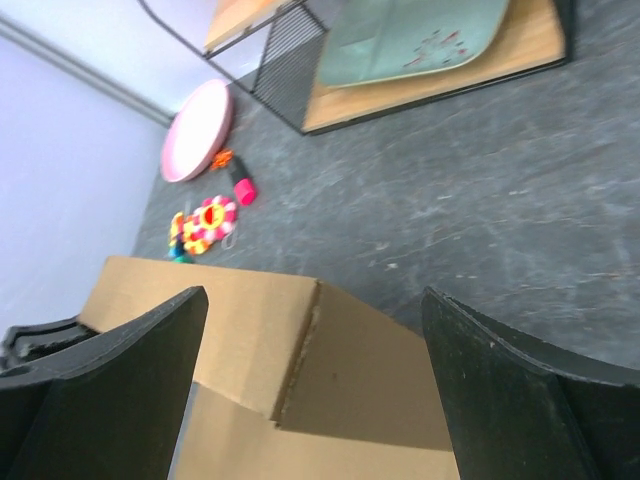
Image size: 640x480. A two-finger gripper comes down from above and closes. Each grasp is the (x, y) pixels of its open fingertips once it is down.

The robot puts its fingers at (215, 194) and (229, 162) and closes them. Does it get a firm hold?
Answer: No

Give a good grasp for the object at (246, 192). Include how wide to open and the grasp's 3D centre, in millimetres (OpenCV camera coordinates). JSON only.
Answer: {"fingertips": [[236, 201], [252, 167]], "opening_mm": 54, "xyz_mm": [-106, -81, 561]}

